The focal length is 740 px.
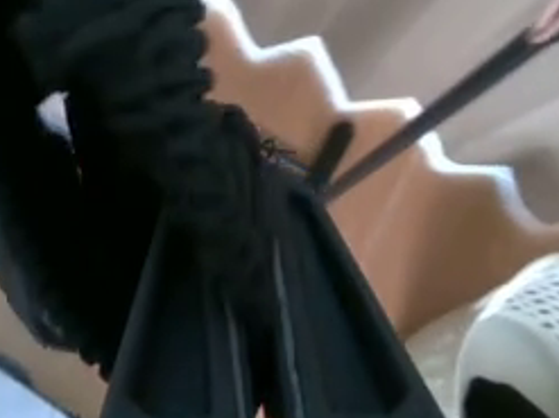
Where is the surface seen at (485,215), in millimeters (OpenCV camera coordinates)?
(377, 13, 1422)

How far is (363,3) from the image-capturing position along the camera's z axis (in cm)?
117.3

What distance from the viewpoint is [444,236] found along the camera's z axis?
54.86 inches

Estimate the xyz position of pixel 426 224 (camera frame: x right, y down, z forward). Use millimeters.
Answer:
(264, 29, 1389)

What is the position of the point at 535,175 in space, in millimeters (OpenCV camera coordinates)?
(443, -60, 1357)

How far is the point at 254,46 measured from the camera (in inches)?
52.65

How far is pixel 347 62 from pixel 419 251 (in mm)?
366

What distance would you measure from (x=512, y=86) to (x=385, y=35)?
200mm

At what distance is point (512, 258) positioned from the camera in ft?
4.65

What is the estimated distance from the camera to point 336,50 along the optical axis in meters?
1.33

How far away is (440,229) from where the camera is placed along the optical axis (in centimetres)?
139.4

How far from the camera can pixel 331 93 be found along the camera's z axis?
1391 mm

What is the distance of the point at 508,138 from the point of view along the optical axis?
1.25 metres

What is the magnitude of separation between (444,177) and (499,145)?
0.15 meters

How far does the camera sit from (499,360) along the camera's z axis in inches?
53.61
